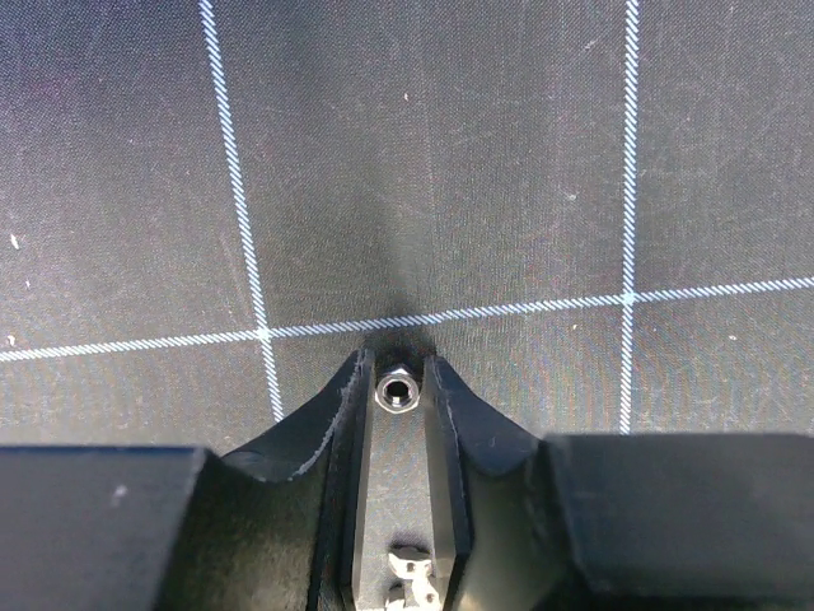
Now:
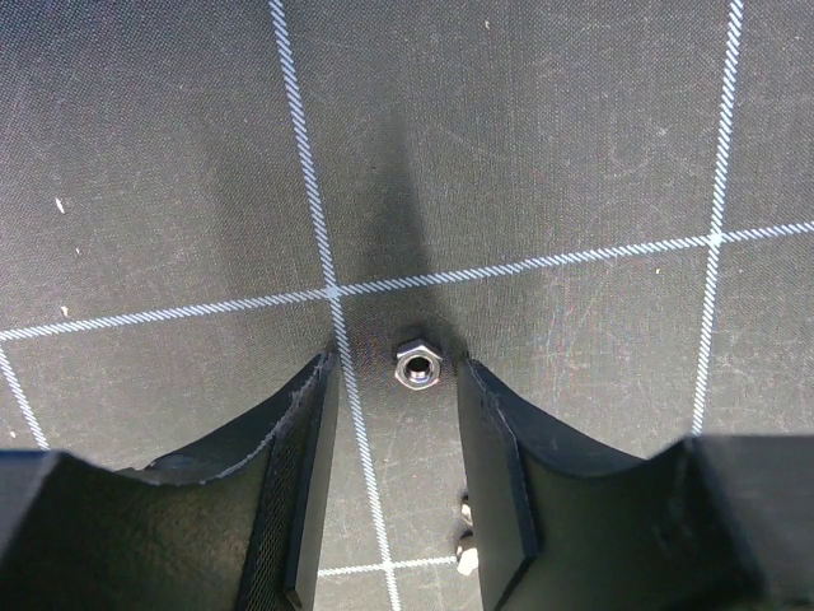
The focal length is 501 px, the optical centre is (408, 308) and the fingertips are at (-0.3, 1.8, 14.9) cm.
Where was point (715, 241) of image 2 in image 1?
[628, 300]
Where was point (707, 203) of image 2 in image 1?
[618, 264]
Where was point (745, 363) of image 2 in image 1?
[667, 421]
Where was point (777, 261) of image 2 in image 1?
[689, 322]
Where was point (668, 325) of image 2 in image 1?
[588, 380]
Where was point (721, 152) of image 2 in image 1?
[628, 217]
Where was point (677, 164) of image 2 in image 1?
[587, 227]
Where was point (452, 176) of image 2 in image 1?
[374, 229]
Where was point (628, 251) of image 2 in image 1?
[545, 306]
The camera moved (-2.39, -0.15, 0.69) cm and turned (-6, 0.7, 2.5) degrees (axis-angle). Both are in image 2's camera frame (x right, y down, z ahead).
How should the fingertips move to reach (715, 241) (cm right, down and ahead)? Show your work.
Same point in image 1: (628, 300)
Lens distortion: small
With the camera's turn undone = (628, 300) rotated by (6, -0.7, -2.5) degrees = (621, 238)
Shift in x = 621 − 715 = -94 px
Pixels from centre = 621 − 408 = 213 px
Depth = (focal length × move right − pixels from centre × move ahead) ÷ shift = (501 × (-2.39) − 213 × 0.69) ÷ (-94) = (-1197.39 − 146.97) ÷ (-94) = -1344.36 ÷ (-94) = 14.3 cm
Right of the camera = (x − centre x) × depth ÷ focal length = (715 − 408) × 14.3 ÷ 501 = 8.8 cm
Down from the camera = (y − centre y) × depth ÷ focal length = (241 − 308) × 14.3 ÷ 501 = -1.9 cm
From the fingertips = (right, down, depth) − fingertips = (8.8, -1.9, 14.3) − (-0.3, 1.8, 14.9) = (9.1, -3.7, -0.6) cm
Would closing now pinch that exact spot? no
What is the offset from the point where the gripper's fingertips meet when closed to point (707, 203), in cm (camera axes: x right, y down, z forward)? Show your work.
Same point in image 1: (618, 264)
Lens distortion: small
With the camera's turn undone = (618, 264) rotated by (6, -0.7, -2.5) degrees = (611, 202)
Shift in x = 611 − 707 = -96 px
Pixels from centre = 611 − 408 = 203 px
Depth = (focal length × move right − pixels from centre × move ahead) ÷ shift = (501 × (-2.39) − 203 × 0.69) ÷ (-96) = (-1197.39 − 140.07) ÷ (-96) = -1337.46 ÷ (-96) = 13.9 cm
Right of the camera ≈ 8.4 cm
Down from the camera ≈ -3.0 cm
From the fingertips = (right, down, depth) − fingertips = (8.4, -3.0, 13.9) − (-0.3, 1.8, 14.9) = (8.7, -4.8, -1.0) cm
Would closing now pinch that exact spot? no
